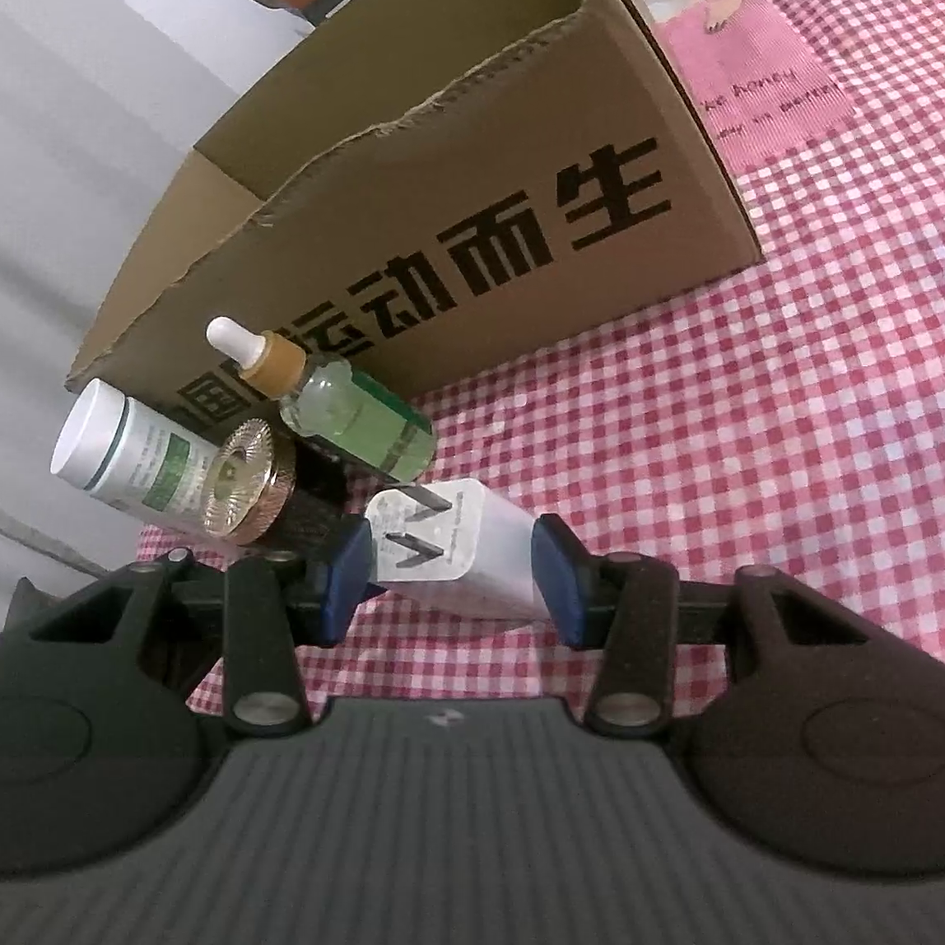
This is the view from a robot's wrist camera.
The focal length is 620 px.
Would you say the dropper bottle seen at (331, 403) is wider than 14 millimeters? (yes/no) Yes.
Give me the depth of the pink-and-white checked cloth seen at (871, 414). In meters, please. Roughly 0.137 meters from the viewpoint.
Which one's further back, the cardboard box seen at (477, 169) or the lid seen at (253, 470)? That would be the lid.
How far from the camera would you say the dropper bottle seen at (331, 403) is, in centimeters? It's 21.4 centimeters away.
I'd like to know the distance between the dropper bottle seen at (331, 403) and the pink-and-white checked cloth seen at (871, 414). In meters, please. It's about 0.173 meters.
